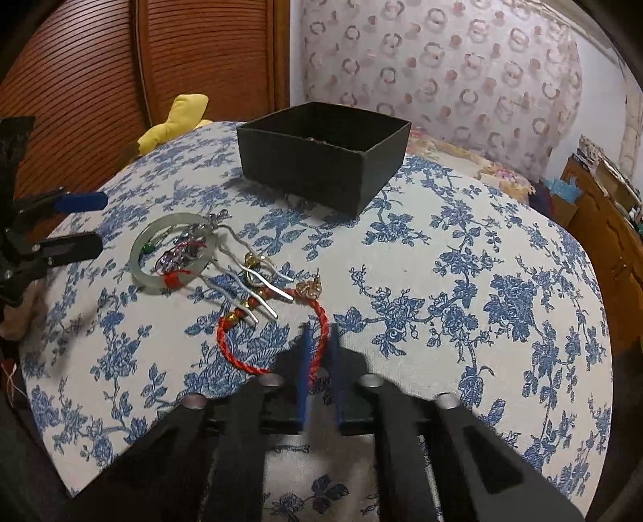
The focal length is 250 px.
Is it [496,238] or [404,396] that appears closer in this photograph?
[404,396]

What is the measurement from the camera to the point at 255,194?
8.46 inches

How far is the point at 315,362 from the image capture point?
4.77 inches

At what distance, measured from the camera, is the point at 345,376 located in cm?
8.3

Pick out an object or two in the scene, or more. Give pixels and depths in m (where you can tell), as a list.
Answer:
- pale jade bangle [137, 271]
- black open box [317, 162]: 0.172 m
- yellow plush toy [177, 121]: 0.488 m
- red braided bracelet [317, 321]

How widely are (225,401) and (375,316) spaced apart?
95 millimetres

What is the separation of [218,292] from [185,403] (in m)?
0.09

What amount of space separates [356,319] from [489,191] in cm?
24.7

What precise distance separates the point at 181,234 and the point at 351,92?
2.13 metres

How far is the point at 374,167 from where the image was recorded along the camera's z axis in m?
0.18

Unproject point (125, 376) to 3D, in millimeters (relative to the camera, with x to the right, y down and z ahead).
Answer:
(-118, 64, 105)

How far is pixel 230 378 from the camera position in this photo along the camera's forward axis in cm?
11.4

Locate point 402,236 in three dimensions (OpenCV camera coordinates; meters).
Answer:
(0.063, -0.026, 0.182)

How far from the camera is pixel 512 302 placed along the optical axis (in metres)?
0.14

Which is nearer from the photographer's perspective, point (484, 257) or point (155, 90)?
point (484, 257)

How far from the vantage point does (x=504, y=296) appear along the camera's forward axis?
0.14 metres

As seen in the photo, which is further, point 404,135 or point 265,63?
point 265,63

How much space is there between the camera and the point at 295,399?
0.07m
